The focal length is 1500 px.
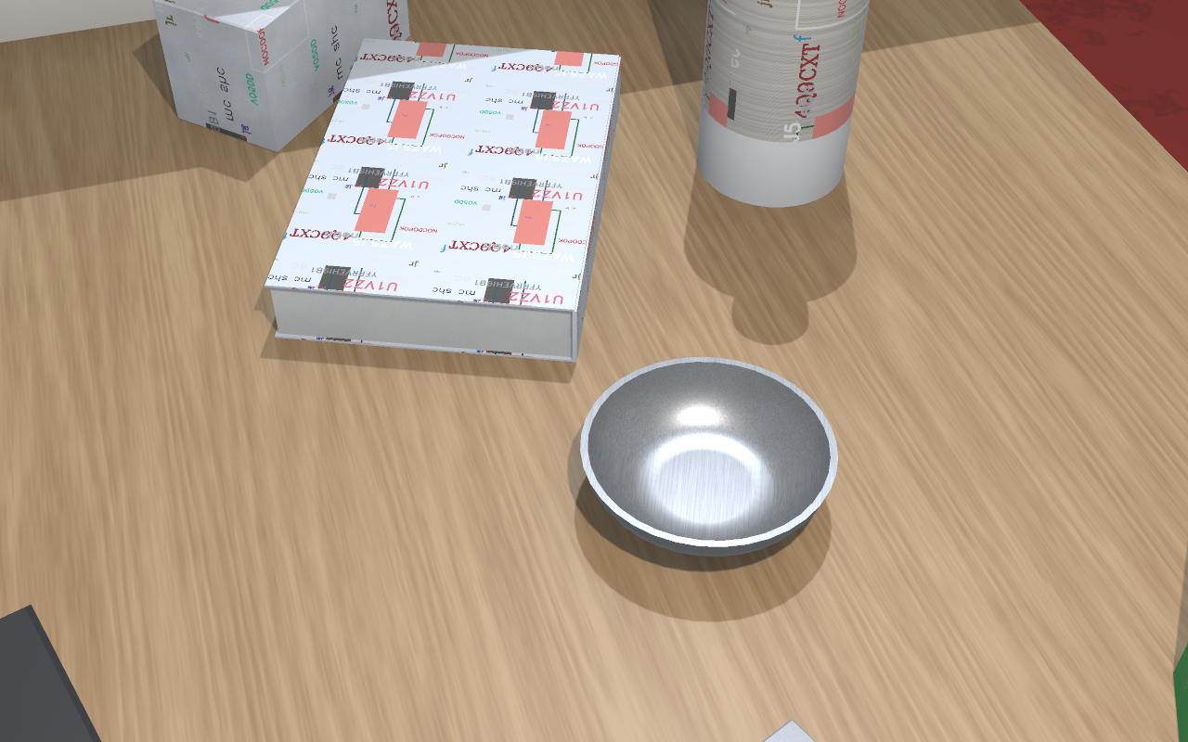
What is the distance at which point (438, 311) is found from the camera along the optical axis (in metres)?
0.662

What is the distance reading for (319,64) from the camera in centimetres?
78.9

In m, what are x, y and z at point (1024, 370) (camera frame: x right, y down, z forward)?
(0.193, 0.000, 0.671)

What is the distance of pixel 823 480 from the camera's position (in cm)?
59.2

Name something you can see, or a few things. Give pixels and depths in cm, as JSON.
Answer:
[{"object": "bowl", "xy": [708, 455], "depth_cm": 62.7}]

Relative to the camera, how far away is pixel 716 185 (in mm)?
761

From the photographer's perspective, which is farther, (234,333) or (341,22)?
(341,22)

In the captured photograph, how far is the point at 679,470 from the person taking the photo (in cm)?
62.1

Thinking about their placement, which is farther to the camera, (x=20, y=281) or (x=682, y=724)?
(x=20, y=281)

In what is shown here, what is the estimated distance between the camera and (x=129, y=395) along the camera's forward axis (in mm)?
655

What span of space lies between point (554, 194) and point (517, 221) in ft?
0.087

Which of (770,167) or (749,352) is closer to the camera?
(749,352)

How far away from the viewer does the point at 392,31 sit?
0.843 m

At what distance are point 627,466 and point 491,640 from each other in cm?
9.8

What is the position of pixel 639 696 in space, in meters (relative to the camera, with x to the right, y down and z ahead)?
(0.017, 0.119, 0.547)

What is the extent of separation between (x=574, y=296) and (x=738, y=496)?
0.117m

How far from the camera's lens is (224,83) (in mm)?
766

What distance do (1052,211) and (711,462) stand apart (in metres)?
0.252
